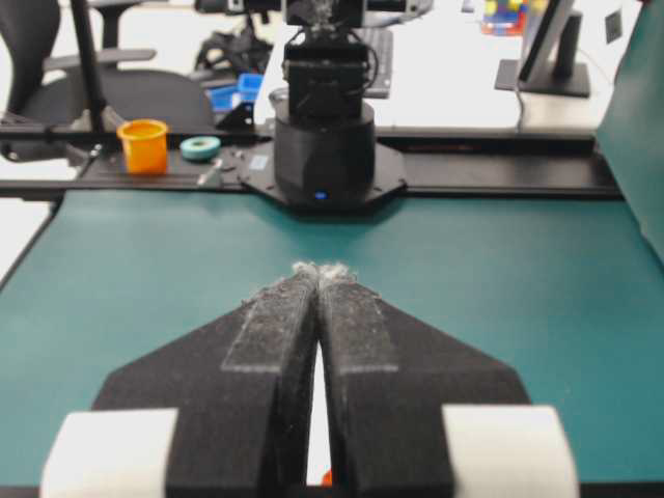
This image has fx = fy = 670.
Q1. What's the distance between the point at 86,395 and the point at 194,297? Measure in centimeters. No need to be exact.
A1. Measured in 3D, the distance from the point at 86,395 to the point at 194,297 is 15 cm.

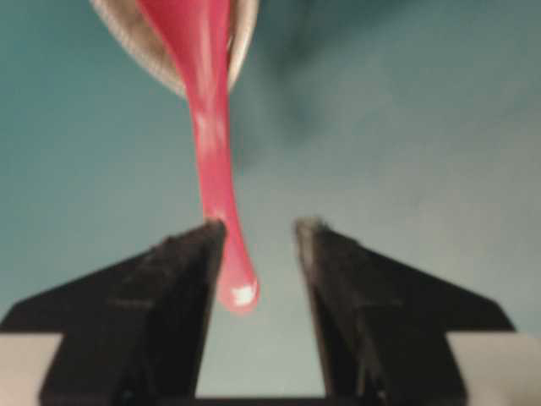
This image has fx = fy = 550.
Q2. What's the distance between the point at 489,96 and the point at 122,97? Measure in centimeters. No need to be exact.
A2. Measured in 3D, the distance from the point at 489,96 to the point at 122,97 is 14 cm.

